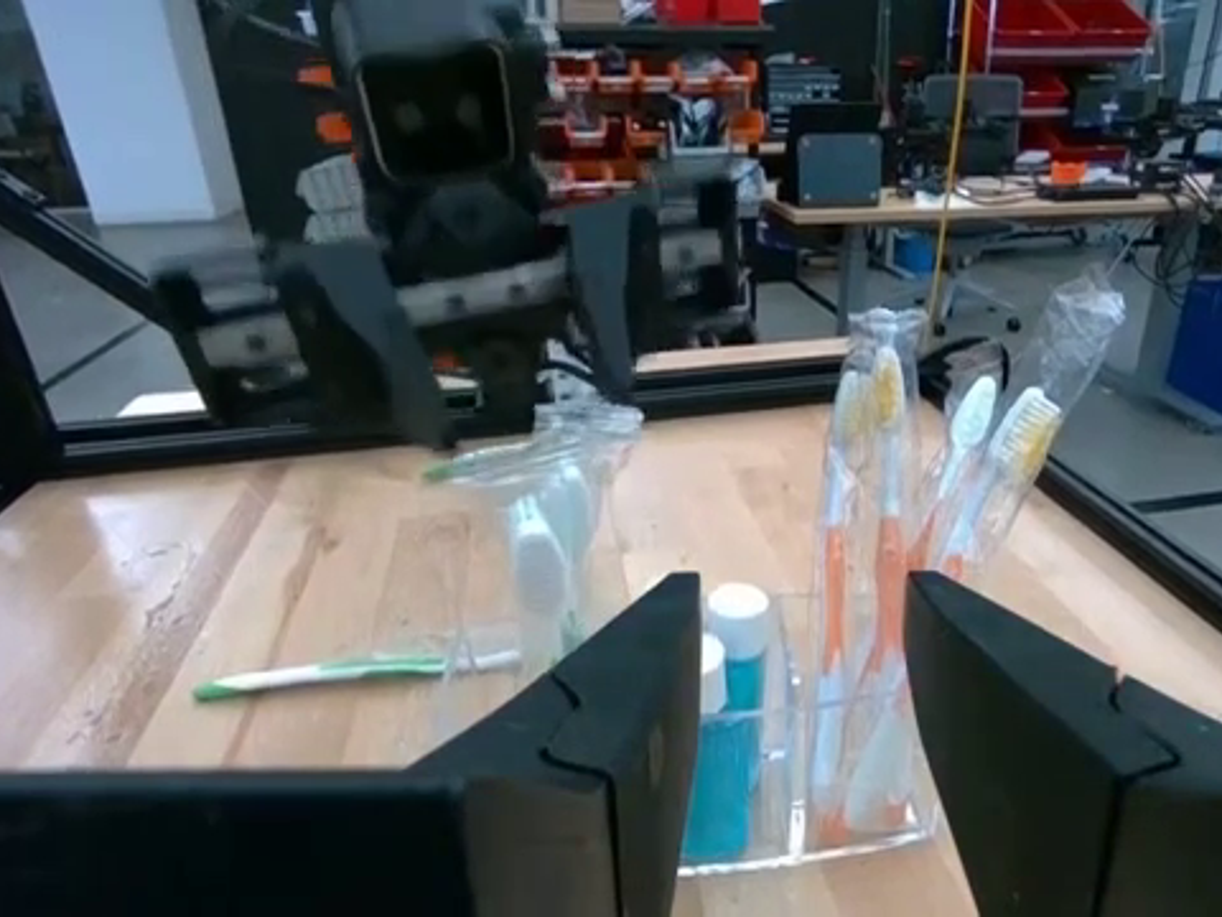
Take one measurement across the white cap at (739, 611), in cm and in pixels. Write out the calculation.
Real size ≈ 2.8 cm
Edge pixels: (739, 584), (739, 658)
Size in the image = 658 - 584 = 74 px
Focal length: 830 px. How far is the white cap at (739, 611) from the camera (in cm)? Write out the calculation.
Depth = focal length * real size / size in the image = 830 * 2.8 / 74 = 31.4 cm
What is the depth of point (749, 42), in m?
2.203
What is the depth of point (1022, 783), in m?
0.073
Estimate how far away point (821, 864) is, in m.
0.311
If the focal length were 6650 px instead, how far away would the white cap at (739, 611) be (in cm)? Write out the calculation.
Depth = focal length * real size / size in the image = 6650 * 2.8 / 74 = 251.6 cm
